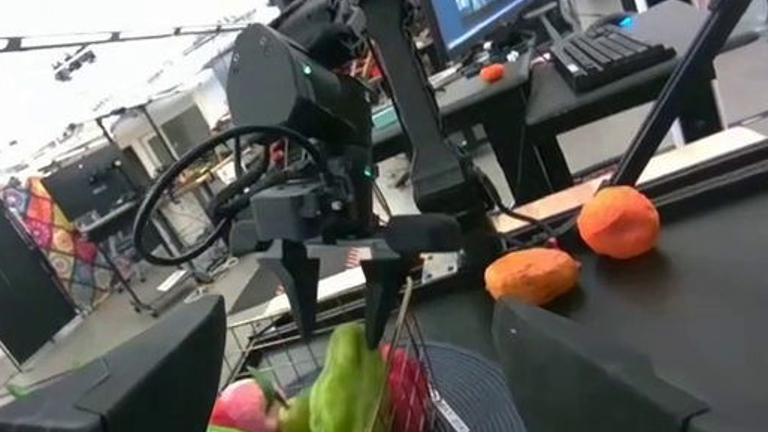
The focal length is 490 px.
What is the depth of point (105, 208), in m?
4.02
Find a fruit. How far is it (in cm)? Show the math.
Location: (617, 221)
Opposite edges: (618, 187), (618, 257)
Apparent size = 257 - 187 = 70 px
True size ≈ 7.3 cm
Distance from the camera = focal length · true size / apparent size = 490 · 7.3 / 70 = 51.1 cm
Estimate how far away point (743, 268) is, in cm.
41.8
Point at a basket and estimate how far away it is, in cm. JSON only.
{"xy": [269, 352], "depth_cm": 70.8}
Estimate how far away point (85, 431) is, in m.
0.05
